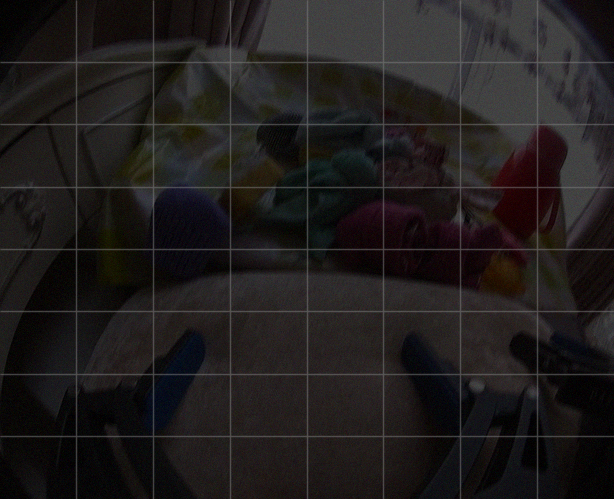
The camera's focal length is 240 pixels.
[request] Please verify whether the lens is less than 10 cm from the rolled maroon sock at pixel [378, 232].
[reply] nope
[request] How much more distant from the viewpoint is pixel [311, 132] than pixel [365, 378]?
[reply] ~15.4 cm
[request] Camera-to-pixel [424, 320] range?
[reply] ~11.7 cm
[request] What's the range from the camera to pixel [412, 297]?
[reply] ~13.2 cm
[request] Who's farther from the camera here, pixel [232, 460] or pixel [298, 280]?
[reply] pixel [298, 280]
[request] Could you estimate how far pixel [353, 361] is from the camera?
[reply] ~9.8 cm
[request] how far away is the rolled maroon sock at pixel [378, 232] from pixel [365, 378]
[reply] ~10.6 cm
